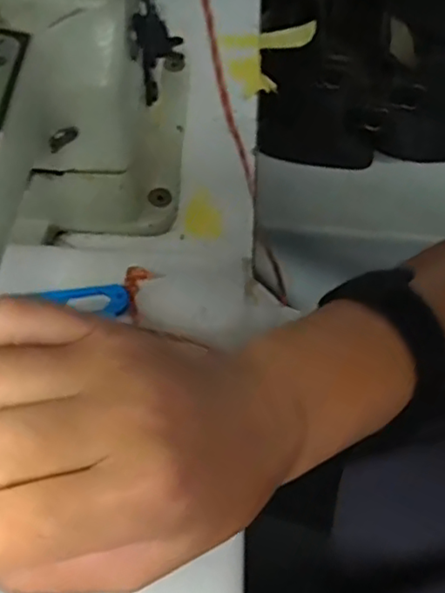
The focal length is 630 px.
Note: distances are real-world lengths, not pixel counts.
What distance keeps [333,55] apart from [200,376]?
1.397 ft

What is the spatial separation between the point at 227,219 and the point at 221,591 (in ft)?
0.773

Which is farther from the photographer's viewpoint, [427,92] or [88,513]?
[427,92]

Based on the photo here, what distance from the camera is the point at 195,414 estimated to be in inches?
7.81

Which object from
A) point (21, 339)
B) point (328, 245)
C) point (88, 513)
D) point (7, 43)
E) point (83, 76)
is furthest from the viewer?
point (328, 245)

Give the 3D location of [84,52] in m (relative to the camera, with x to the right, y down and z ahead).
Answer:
(-0.064, -0.113, 0.300)

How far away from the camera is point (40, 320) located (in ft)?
0.655

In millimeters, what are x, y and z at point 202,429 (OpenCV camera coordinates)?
(-6, 42, 197)

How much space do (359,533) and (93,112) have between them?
1.144 ft

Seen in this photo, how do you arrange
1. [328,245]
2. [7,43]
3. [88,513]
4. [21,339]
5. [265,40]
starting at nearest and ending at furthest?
[88,513], [21,339], [7,43], [265,40], [328,245]

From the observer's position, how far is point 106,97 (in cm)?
32.0

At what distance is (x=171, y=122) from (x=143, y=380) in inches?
11.58

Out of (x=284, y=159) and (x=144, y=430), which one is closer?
(x=144, y=430)

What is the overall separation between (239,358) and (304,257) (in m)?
0.459

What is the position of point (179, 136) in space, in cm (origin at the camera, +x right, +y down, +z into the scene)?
(-3.0, -11.2, 44.6)

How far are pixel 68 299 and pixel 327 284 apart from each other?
0.399 m

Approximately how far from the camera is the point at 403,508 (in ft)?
1.480

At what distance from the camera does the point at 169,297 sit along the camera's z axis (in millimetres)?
367

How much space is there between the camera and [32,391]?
0.182m

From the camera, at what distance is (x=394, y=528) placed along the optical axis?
17.84 inches

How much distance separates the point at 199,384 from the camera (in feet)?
0.717

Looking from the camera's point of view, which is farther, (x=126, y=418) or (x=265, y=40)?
(x=265, y=40)

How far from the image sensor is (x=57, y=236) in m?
0.413
